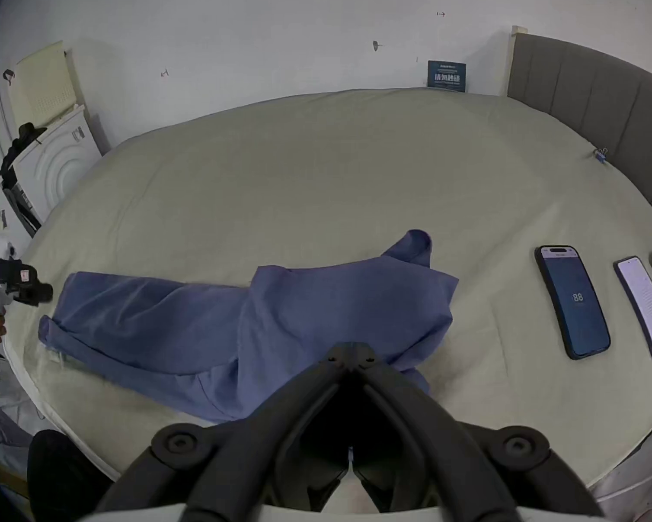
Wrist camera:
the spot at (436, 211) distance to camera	12 in
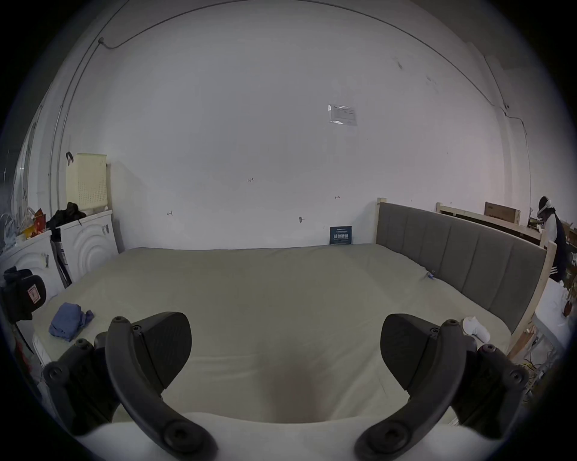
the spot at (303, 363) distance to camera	13 in
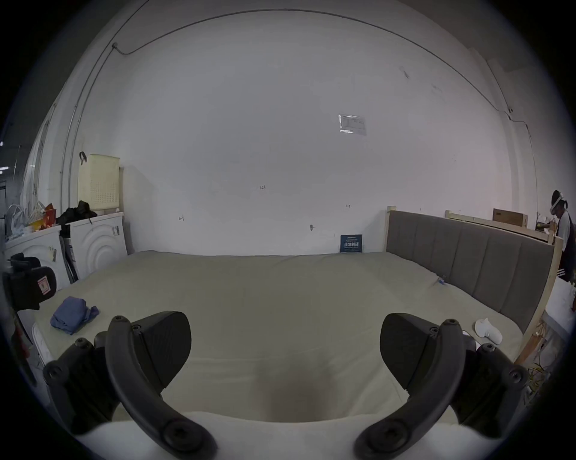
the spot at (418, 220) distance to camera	31 in
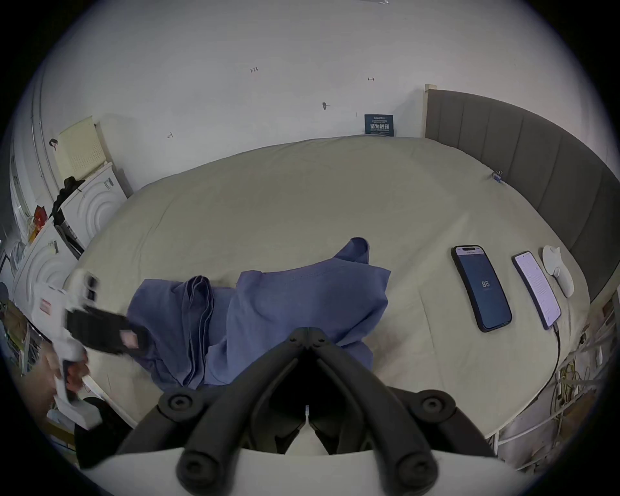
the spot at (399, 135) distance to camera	35 in
